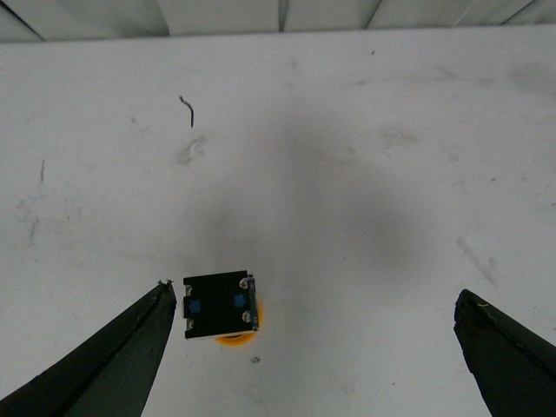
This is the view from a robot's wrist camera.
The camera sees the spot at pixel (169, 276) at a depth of 25 centimetres.
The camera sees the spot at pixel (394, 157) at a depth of 29 centimetres.
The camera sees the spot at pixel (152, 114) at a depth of 30 centimetres.
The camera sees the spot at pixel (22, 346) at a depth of 23 centimetres.
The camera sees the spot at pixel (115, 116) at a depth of 30 centimetres.
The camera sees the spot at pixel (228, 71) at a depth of 32 centimetres.
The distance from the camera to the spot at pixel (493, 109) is 31 centimetres.
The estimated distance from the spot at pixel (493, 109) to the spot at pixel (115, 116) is 34 centimetres.
